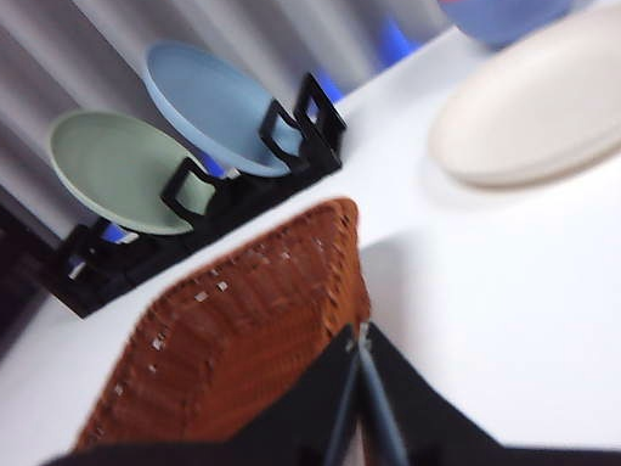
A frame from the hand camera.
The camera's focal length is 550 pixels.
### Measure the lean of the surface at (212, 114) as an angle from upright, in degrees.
15°

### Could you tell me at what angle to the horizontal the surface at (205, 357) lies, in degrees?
67°

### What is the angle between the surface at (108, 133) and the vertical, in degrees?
8°

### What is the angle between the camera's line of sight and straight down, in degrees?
66°

